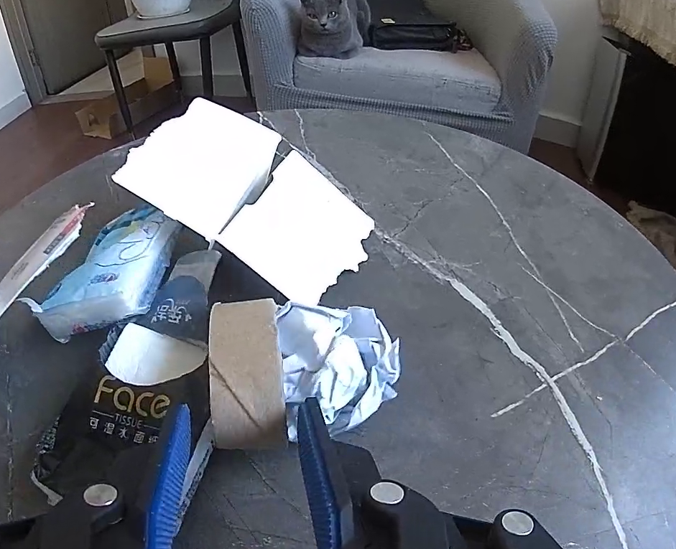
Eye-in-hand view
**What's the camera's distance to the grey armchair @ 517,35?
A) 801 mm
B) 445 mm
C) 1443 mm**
A) 801 mm

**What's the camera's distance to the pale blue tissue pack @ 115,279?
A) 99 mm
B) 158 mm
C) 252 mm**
B) 158 mm

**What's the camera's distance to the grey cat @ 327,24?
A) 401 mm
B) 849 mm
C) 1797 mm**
B) 849 mm

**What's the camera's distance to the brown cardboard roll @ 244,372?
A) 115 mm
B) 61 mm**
A) 115 mm

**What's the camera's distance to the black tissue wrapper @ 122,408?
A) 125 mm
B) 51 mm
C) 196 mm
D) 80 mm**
A) 125 mm

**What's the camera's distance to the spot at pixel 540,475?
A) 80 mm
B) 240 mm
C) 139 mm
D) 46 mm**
C) 139 mm

